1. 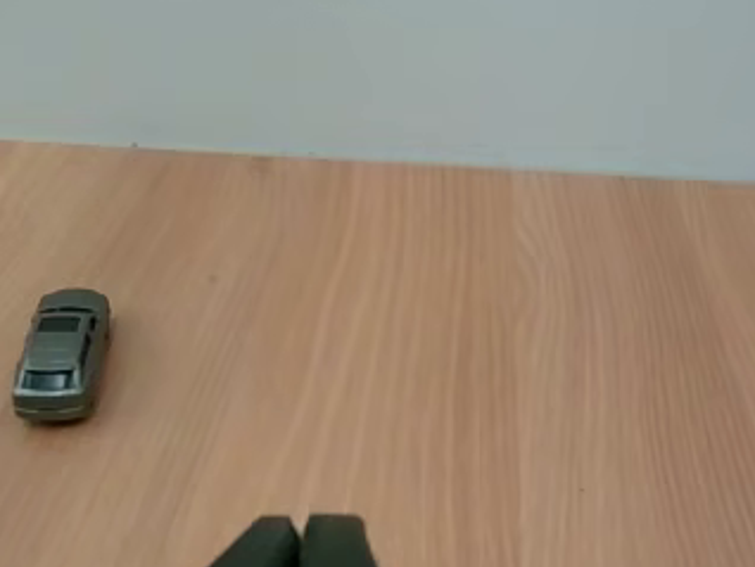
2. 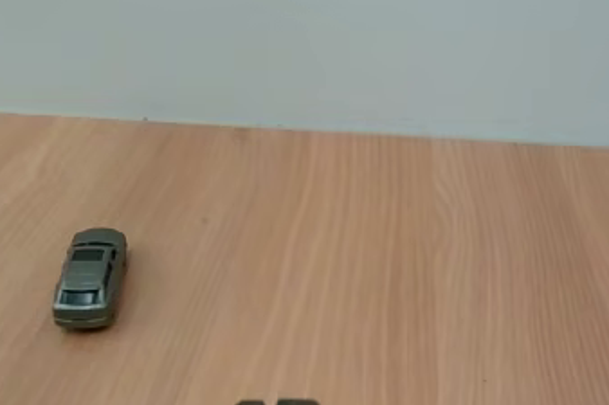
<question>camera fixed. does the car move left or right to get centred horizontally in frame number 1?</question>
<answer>right</answer>
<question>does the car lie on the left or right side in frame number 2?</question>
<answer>left</answer>
